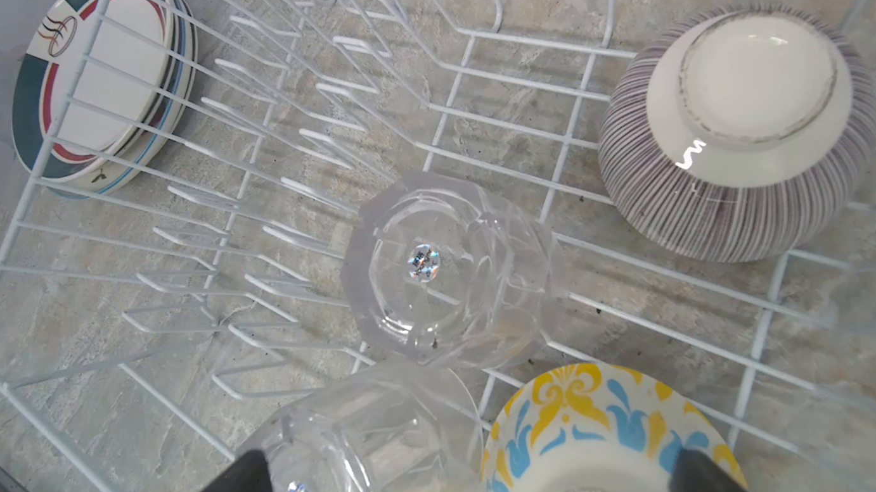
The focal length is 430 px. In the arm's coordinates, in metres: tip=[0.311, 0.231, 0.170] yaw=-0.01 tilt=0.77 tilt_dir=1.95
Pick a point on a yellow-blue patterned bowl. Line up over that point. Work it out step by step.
Yellow-blue patterned bowl: at (591, 432)
Where the gripper would land: (546, 408)
Error right in the image ≈ 0.019 m
Error up in the image ≈ -0.007 m
Image right, in the arm's axes = (cos(yaw), sin(yaw)) = (cos(-0.01), sin(-0.01)) = (1.000, -0.010)
Image up, in the arm's axes = (-sin(yaw), cos(yaw)) = (0.010, 1.000)
Move = error right × image right + error up × image up = 0.019 × (1.000, -0.010) + (-0.007) × (0.010, 1.000) = (0.019, -0.007) m
Target = tip + move = (0.311, 0.231) + (0.019, -0.007) = (0.330, 0.224) m
Length of the move = √(0.019² + (-0.007)²) = 0.02025 m
Lined up to begin with (within 0.02 m)? 0.02025 ≥ 0.02, so no
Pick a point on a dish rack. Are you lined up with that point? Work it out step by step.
Dish rack: at (283, 100)
Where the gripper would land: (546, 408)
Error right in the image ≈ -0.220 m
Error up in the image ≈ 0.210 m
Image right, in the arm's axes = (cos(yaw), sin(yaw)) = (cos(-0.01), sin(-0.01)) = (1.000, -0.010)
Image up, in the arm's axes = (-sin(yaw), cos(yaw)) = (0.010, 1.000)
Move = error right × image right + error up × image up = -0.220 × (1.000, -0.010) + 0.210 × (0.010, 1.000) = (-0.218, 0.212) m
Target = tip + move = (0.311, 0.231) + (-0.218, 0.212) = (0.093, 0.443) m
Length of the move = √((-0.218)² + 0.212²) = 0.304 m
Lined up (within 0.02 m)? 0.304 ≥ 0.02, so no
